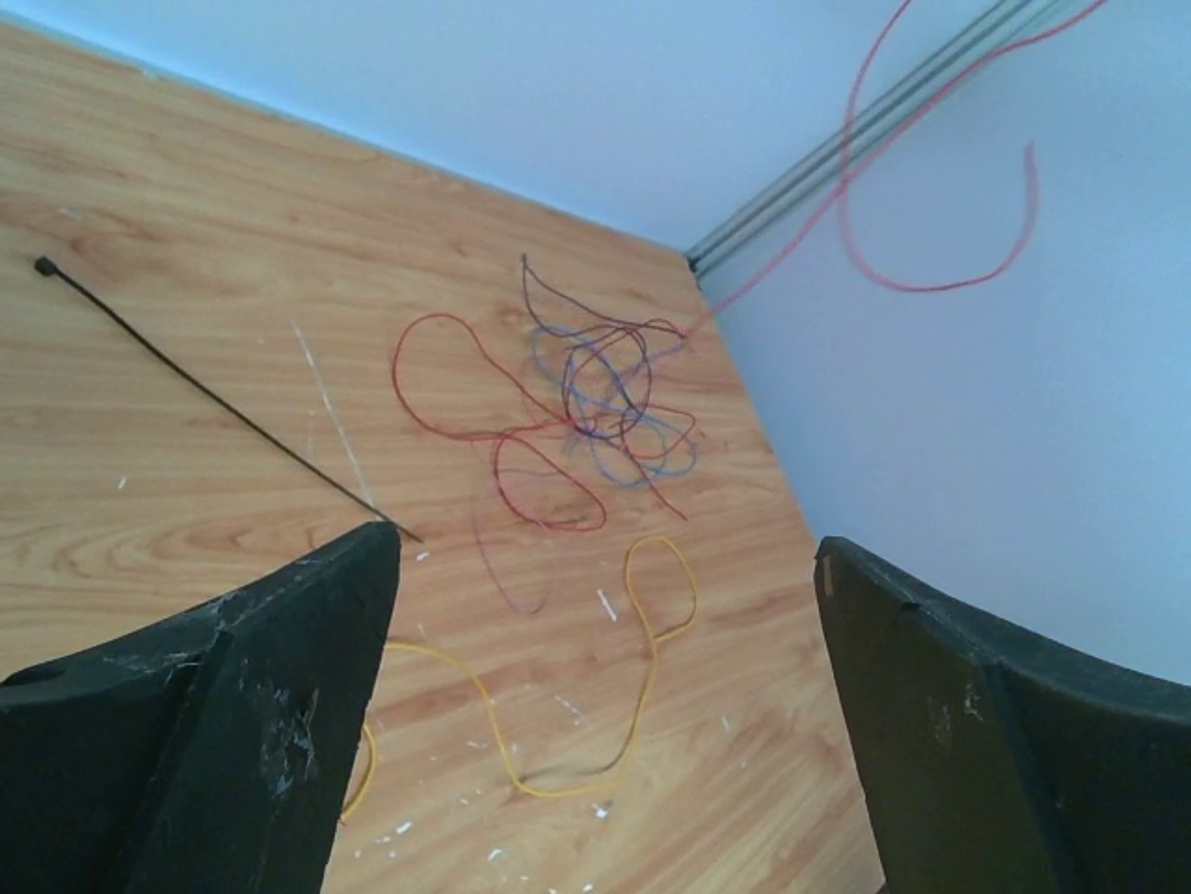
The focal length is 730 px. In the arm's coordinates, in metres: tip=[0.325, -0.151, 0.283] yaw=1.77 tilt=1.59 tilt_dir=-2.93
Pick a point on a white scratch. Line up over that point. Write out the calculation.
White scratch: pixel (300, 334)
Spot straight below the gripper: (194, 808)
Gap right in the image ≈ -0.040 m (measured parallel to the ground, though from here the point appears right of the landing spot)
Gap up in the image ≈ 0.272 m
Image right, in the arm's axes = (cos(yaw), sin(yaw)) = (cos(1.77), sin(1.77)) = (-0.198, 0.980)
Image up, in the arm's axes = (-sin(yaw), cos(yaw)) = (-0.980, -0.198)
Move = gap right × image right + gap up × image up = -0.040 × (-0.198, 0.980) + 0.272 × (-0.980, -0.198) = (-0.259, -0.093) m
Target = tip + move = (0.325, -0.151) + (-0.259, -0.093) = (0.066, -0.244) m
Length of the move = √((-0.259)² + (-0.093)²) = 0.275 m
Lined up already (within 0.02 m)? 0.275 ≥ 0.02, so no
